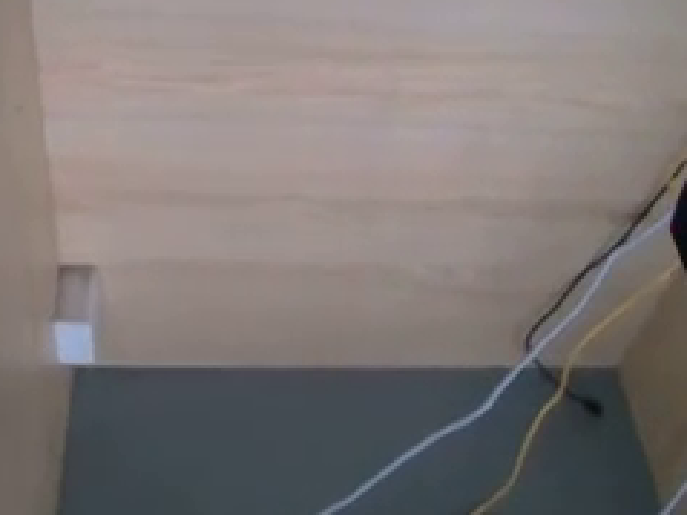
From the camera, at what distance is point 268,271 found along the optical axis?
109.8 centimetres

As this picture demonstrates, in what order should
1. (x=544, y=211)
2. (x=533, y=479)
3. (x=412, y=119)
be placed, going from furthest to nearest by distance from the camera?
1. (x=533, y=479)
2. (x=544, y=211)
3. (x=412, y=119)

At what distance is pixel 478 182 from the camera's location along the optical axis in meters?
1.031

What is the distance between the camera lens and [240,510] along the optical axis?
3.660 ft

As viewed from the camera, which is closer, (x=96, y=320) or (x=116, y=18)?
(x=116, y=18)

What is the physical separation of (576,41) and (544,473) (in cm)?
54.8

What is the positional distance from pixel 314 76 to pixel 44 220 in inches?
11.57

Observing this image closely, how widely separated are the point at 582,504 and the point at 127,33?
76.8cm

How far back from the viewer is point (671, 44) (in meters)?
0.925

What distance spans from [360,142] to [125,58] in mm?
248

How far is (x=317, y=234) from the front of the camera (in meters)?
1.061

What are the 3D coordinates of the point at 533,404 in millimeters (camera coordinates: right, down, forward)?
(238, 187, 1265)

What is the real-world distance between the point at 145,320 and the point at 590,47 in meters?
0.579

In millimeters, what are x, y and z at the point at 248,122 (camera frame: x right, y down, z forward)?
(-93, -129, 930)

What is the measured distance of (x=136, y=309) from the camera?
112.1 centimetres

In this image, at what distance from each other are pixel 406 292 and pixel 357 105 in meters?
0.297

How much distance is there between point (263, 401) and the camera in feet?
3.946

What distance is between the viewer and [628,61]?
0.935 m

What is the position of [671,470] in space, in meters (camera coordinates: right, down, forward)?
(0.383, 0.252, 1.192)

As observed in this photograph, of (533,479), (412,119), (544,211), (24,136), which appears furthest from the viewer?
(533,479)

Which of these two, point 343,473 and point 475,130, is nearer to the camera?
point 475,130

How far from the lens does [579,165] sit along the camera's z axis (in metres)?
1.029

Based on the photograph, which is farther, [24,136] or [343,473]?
[343,473]
